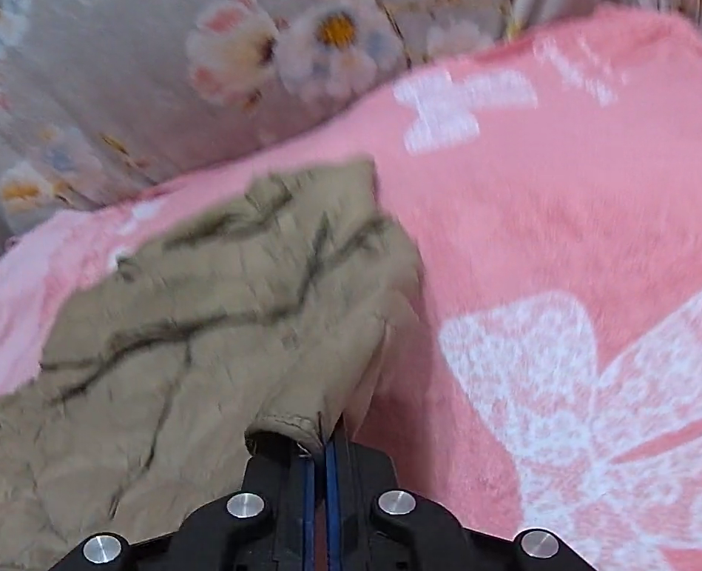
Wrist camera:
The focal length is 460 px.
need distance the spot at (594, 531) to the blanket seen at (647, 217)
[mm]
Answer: 275
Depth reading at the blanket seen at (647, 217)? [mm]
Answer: 341
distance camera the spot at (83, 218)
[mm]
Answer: 869
